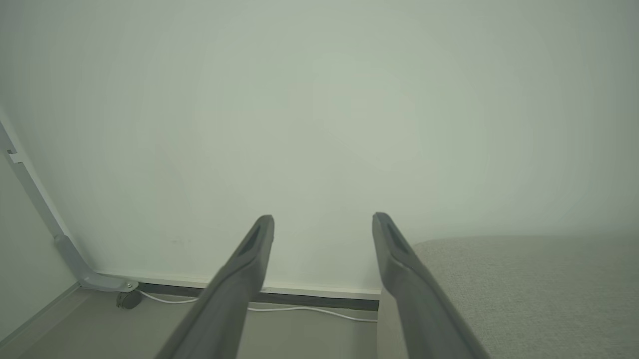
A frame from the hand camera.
Which is at a greater distance from the camera, the point at column 581, row 299 or the pale wall at pixel column 320, row 99?
the pale wall at pixel column 320, row 99

The point at column 230, row 214 is less than 0.4 m from camera, true?
no

Find the depth of the point at column 378, row 62. A rough figure will do.
0.43 m

Could you estimate how far the point at column 371, row 308 is from the camera? A rough figure will do.
0.70 m

Distance of the point at column 277, row 259 from the lens? A rough figure will do.
0.68 m

depth check: the point at column 283, row 180 vs the point at column 129, row 303, which is farther
the point at column 129, row 303

